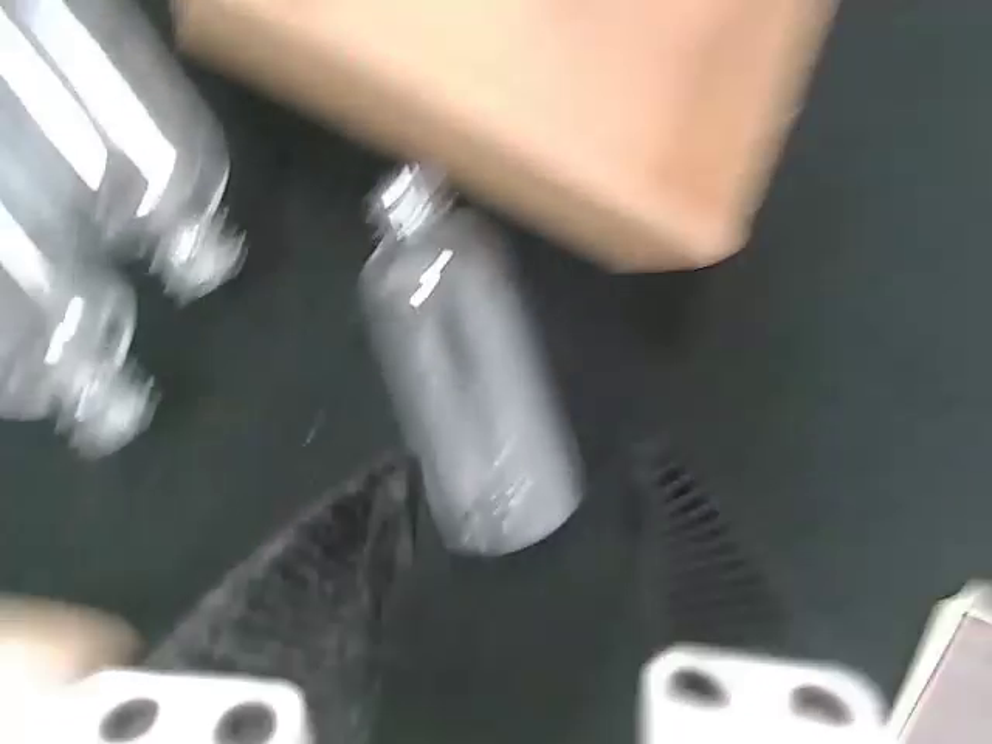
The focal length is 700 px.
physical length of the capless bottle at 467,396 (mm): 124
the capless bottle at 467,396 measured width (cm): 5
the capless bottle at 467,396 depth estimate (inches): 9
